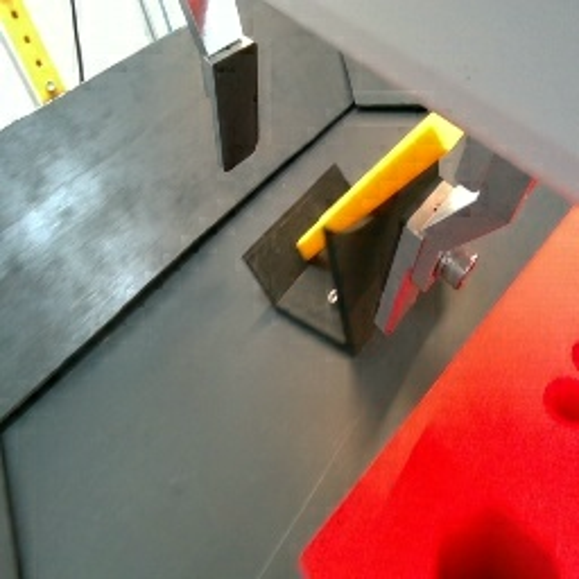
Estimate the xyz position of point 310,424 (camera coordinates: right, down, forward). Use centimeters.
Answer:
(1.7, 6.0, 21.4)

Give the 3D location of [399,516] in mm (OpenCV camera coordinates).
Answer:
(39, 57, 119)

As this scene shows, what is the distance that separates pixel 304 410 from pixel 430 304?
10.3 cm

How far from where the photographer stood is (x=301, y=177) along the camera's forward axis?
429 millimetres

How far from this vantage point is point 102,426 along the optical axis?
0.885 ft

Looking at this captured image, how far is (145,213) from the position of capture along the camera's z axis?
0.386 meters

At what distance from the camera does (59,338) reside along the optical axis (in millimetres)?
331

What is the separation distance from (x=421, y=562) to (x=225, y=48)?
0.140 meters

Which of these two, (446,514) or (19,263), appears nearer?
(446,514)

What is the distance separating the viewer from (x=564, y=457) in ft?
0.375

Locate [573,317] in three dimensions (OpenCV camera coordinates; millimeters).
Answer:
(119, 8, 144)

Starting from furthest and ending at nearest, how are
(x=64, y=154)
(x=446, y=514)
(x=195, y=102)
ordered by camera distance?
1. (x=195, y=102)
2. (x=64, y=154)
3. (x=446, y=514)

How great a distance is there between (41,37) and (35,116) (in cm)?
13.9

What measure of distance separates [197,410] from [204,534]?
0.071 metres

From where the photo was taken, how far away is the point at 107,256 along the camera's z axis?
36.2cm

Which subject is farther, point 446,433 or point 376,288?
point 376,288

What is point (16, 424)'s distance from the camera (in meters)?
0.305

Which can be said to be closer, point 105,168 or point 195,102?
point 105,168

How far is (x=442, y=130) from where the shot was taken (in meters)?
0.167

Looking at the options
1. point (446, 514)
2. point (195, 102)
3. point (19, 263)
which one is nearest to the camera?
point (446, 514)

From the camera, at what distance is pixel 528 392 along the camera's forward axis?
5.16 inches

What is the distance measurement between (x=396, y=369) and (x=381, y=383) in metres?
0.012

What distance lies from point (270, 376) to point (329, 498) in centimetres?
8.1
